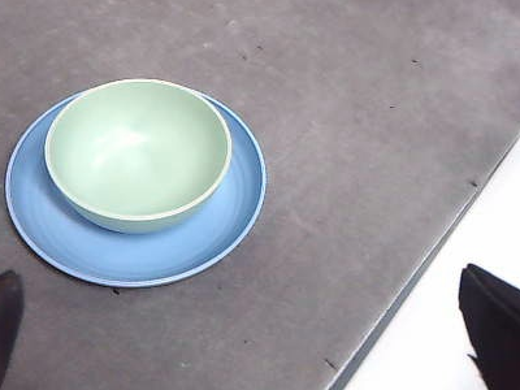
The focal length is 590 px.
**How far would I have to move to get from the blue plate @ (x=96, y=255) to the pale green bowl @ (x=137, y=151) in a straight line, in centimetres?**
10.1

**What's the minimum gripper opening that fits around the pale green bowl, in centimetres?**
13.6

